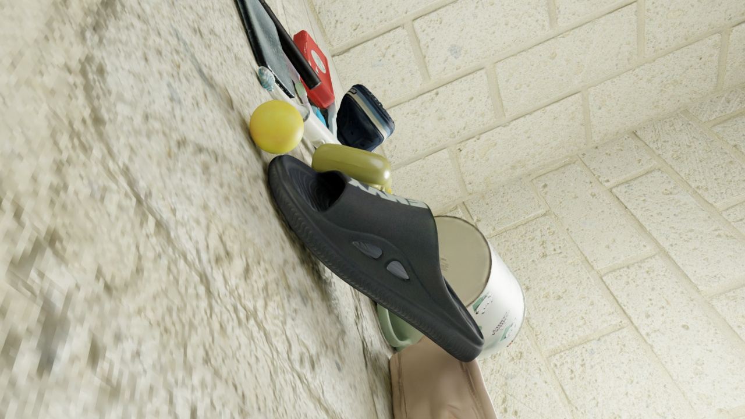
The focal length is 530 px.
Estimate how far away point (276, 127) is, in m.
0.379
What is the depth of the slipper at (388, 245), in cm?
46.1
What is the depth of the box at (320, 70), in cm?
85.7
